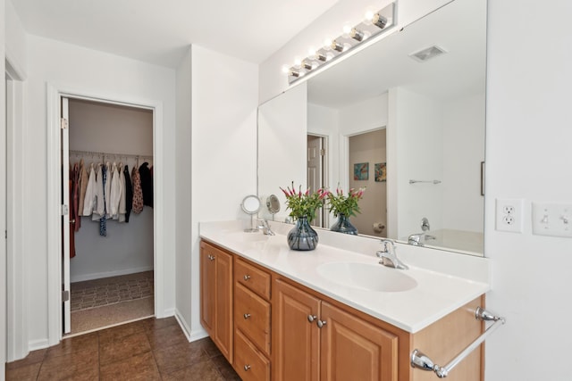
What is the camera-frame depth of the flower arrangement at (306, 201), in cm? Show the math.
Opposite edges: (282, 192), (327, 192)
True size across the line of sight ≈ 29.3 cm
Size in the image = 327 − 282 = 45 px
Focal length ≈ 270 px
Depth = focal length × true size / size in the image = 270 × 29.3 / 45 = 175.8 cm
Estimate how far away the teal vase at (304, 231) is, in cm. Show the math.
Opposite edges: (302, 216), (302, 251)
True size across the line of sight ≈ 21.5 cm
Size in the image = 251 − 216 = 35 px
Depth = focal length × true size / size in the image = 270 × 21.5 / 35 = 165.9 cm
